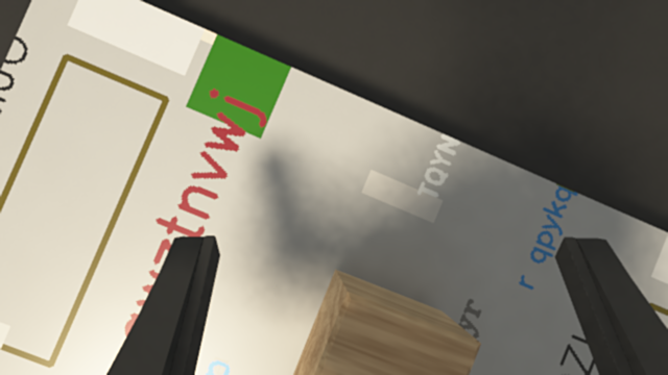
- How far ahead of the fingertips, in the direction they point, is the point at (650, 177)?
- 0.060 m
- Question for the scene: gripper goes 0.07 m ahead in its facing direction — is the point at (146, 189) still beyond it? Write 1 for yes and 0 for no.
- 0
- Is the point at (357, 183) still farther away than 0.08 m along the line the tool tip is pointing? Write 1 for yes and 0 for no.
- 0
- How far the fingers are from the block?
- 0.024 m
